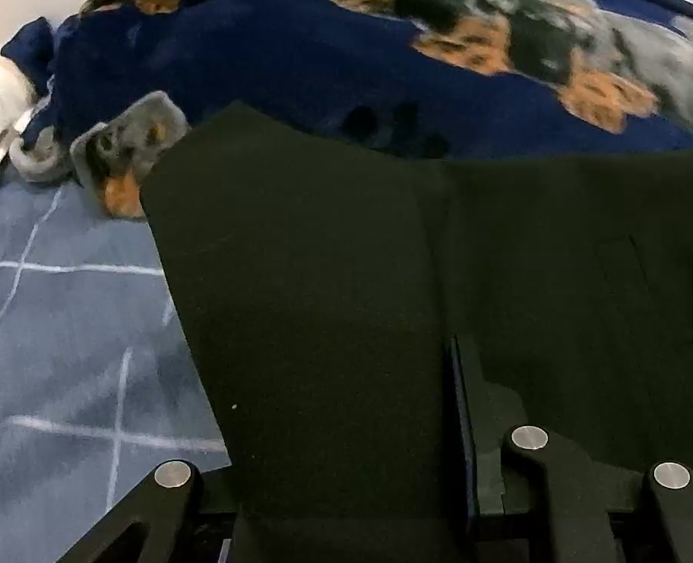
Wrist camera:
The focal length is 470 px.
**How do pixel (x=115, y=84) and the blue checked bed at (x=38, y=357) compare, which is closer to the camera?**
The blue checked bed at (x=38, y=357)

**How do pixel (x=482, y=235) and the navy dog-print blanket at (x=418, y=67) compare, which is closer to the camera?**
Pixel (x=482, y=235)

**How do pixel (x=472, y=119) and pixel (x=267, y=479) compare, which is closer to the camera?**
Pixel (x=267, y=479)

